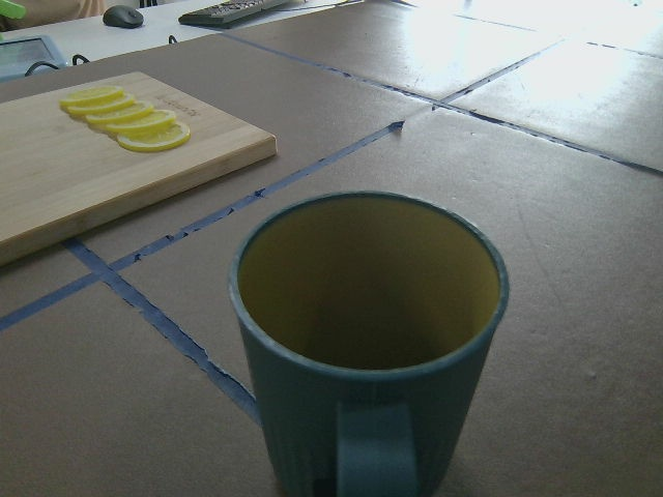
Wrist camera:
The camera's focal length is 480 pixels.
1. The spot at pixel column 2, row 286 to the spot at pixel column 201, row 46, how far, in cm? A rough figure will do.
52 cm
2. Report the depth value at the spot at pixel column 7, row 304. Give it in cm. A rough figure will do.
27 cm
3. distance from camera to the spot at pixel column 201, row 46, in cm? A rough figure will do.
69 cm
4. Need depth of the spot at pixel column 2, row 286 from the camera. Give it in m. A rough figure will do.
0.29 m
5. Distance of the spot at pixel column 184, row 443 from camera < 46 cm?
Yes
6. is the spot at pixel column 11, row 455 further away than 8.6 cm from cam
Yes
